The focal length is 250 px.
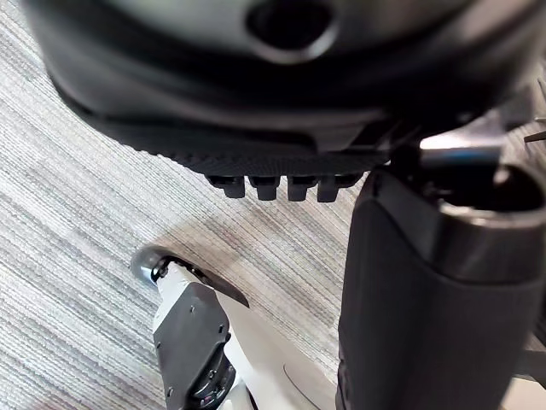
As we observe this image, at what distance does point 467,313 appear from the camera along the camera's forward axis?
4.2 cm

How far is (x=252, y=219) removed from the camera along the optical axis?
0.47 meters

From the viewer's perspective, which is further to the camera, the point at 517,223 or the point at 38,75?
the point at 38,75

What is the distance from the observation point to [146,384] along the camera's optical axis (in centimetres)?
38.6

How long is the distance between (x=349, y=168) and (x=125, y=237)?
430 mm

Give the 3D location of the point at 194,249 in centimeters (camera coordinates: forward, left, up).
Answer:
(42.5, 14.9, -5.1)

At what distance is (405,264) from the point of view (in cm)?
4.7

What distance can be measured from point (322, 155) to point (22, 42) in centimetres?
59.8

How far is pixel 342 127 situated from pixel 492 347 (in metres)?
0.05

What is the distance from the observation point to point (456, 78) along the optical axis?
0.04 meters

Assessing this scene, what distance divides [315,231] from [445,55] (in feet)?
1.57

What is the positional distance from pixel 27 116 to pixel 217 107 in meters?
0.52

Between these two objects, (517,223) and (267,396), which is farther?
(267,396)

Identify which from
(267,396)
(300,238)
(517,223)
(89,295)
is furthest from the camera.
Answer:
(300,238)

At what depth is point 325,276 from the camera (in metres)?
0.50

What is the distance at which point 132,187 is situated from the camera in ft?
1.35

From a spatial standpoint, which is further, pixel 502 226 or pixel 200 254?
pixel 200 254

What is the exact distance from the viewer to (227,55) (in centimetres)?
4.0

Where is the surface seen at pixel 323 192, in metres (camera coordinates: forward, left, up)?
(0.129, -0.020, 0.013)

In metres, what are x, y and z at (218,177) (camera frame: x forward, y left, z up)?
(0.106, 0.027, 0.017)

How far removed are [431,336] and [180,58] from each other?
64 mm

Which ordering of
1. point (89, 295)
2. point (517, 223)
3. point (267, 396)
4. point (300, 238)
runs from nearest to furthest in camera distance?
point (517, 223), point (267, 396), point (89, 295), point (300, 238)

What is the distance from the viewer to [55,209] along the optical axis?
38.1cm
